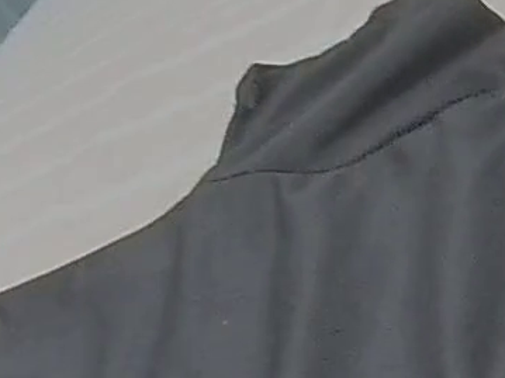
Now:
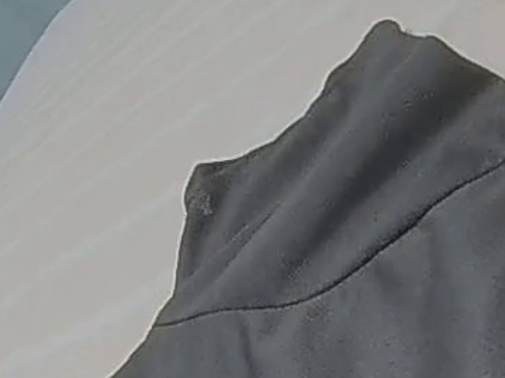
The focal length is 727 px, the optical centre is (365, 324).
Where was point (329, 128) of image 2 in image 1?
[368, 48]
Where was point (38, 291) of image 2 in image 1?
[77, 162]
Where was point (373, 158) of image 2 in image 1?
[402, 69]
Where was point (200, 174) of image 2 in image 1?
[252, 72]
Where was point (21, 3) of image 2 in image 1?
out of view
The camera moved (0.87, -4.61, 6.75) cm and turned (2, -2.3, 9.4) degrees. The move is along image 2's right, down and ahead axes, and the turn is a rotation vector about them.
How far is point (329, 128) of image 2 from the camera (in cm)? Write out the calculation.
Match in image 1: (368, 48)
Lens distortion: too large to triangulate
Depth by eye: about 28.7 cm
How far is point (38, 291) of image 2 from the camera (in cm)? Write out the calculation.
Match in image 1: (77, 162)
Lens distortion: too large to triangulate
Depth by eye: about 46.4 cm
